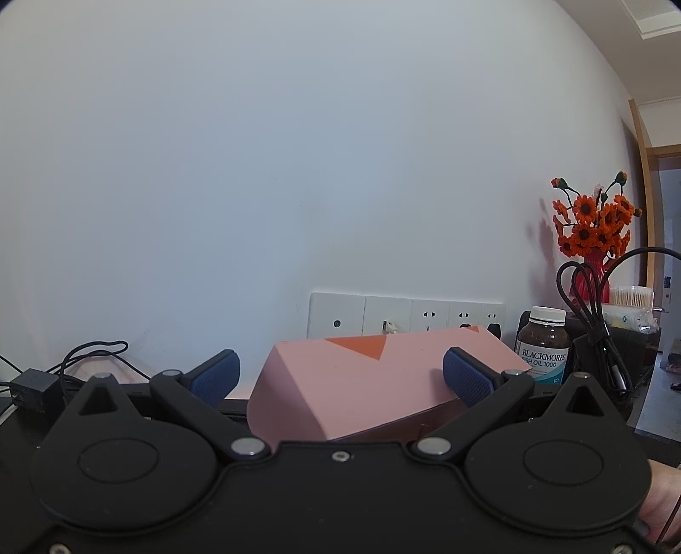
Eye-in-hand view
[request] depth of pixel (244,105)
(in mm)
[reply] 406
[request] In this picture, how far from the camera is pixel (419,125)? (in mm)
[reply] 520
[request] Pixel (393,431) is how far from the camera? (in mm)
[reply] 120
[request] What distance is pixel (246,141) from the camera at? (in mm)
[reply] 413
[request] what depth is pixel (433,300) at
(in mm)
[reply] 541
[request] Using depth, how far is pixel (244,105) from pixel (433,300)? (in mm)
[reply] 444
